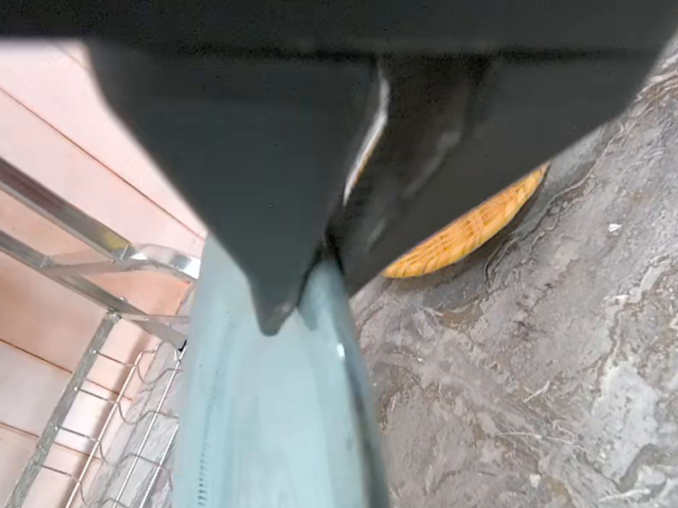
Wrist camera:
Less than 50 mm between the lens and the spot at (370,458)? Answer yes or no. No
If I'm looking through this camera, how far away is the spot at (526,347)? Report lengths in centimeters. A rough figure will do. The spot at (526,347) sits about 32 cm away.
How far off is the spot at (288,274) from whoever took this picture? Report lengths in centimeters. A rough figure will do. It's about 9 cm away.
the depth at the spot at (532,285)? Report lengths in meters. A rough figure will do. The depth is 0.34 m.
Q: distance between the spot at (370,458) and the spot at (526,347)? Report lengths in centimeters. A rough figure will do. roughly 26 cm
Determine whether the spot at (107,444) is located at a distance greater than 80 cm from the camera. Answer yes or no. No
